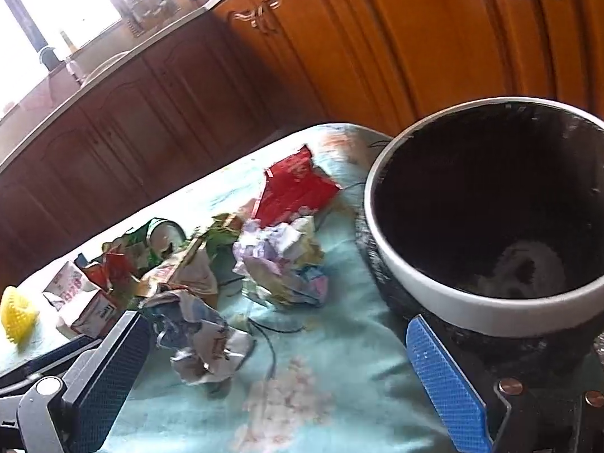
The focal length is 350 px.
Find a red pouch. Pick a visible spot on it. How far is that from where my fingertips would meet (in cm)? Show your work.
Where the fingertips would meet: pixel (277, 314), depth ≈ 12.9 cm
Red pouch: pixel (298, 190), depth ≈ 27.8 cm
Forward = object depth − fingertip depth = 27.8 − 12.9 = 14.9 cm
Right of the fingertips ≈ 1.7 cm
Down from the fingertips ≈ -6.0 cm
Distance = √(forward² + right² + down²) = √(14.9² + 1.7² + (-6.0)²) = 16.2 cm
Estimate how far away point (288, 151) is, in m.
0.42
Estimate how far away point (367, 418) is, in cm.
15.0
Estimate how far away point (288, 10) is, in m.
0.89
